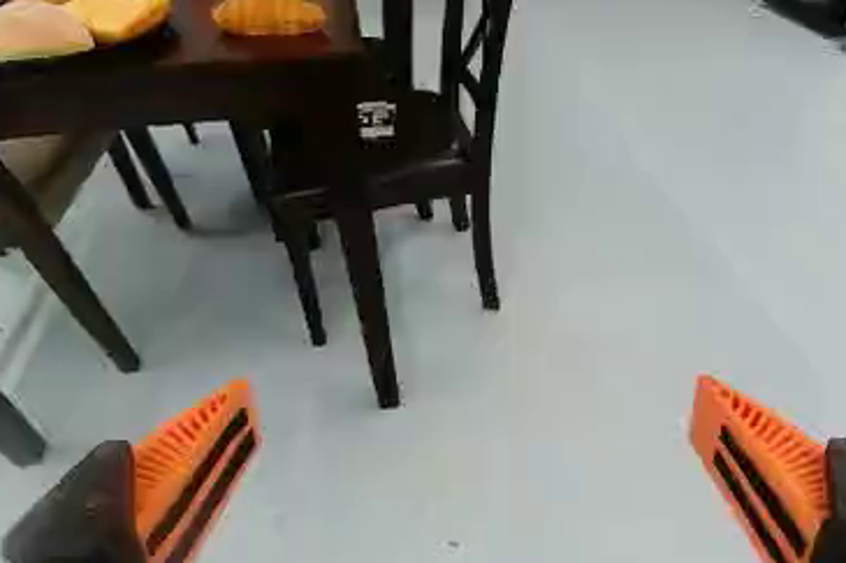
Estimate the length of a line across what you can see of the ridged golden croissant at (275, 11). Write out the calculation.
True size ≈ 13.3 cm
Endpoints: (214, 11), (323, 11)
Size in pixels = 323 - 214 = 109 px
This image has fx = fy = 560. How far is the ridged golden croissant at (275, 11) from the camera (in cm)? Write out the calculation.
Depth = focal length × true size / size in pixels = 560 × 13.3 / 109 = 68.3 cm
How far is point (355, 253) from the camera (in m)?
0.882
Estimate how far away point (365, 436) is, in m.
1.062
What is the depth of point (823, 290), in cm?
138.5
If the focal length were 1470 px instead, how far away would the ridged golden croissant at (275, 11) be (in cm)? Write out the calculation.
Depth = focal length × true size / size in pixels = 1470 × 13.3 / 109 = 179.4 cm
